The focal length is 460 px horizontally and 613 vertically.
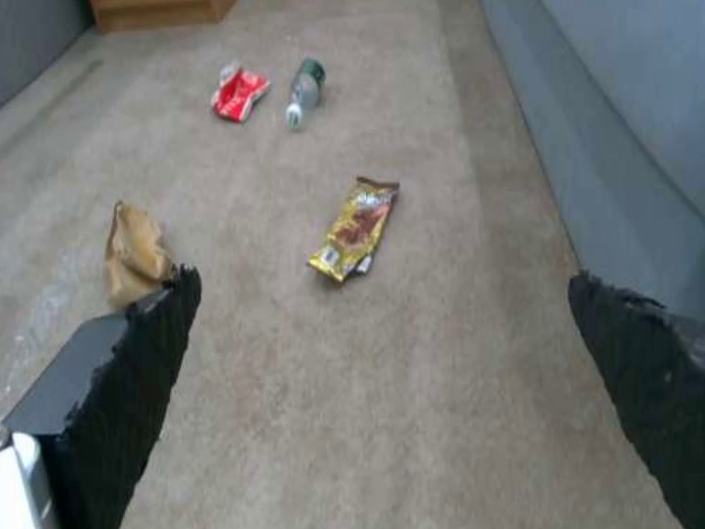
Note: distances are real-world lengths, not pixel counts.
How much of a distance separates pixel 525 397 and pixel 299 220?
0.398m

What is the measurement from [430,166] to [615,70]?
0.369m

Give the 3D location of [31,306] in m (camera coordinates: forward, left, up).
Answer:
(0.645, 0.460, -0.045)

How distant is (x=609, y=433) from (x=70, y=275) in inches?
28.80

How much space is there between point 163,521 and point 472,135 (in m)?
0.698

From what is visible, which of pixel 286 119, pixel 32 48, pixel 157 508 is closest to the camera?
pixel 157 508

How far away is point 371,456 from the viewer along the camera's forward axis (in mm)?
456

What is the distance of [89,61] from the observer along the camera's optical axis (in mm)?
1320

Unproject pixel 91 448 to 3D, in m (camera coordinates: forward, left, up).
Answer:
(0.070, 0.041, -0.022)

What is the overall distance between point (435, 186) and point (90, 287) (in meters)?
0.547

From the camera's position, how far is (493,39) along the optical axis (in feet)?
3.802

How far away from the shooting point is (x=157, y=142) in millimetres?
953

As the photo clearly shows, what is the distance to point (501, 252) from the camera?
0.643 metres

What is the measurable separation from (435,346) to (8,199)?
32.24 inches

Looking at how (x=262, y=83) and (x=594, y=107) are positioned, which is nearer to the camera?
(x=594, y=107)

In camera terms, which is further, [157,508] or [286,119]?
[286,119]

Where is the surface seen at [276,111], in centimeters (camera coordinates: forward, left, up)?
(100.2, 16.4, 24.9)

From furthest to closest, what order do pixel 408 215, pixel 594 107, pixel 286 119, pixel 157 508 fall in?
pixel 286 119 → pixel 408 215 → pixel 594 107 → pixel 157 508

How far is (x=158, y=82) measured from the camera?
1.172 m

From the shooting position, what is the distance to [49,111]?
43.36 inches

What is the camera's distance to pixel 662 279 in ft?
1.347

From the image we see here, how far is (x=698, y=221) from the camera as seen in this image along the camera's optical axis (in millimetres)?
361
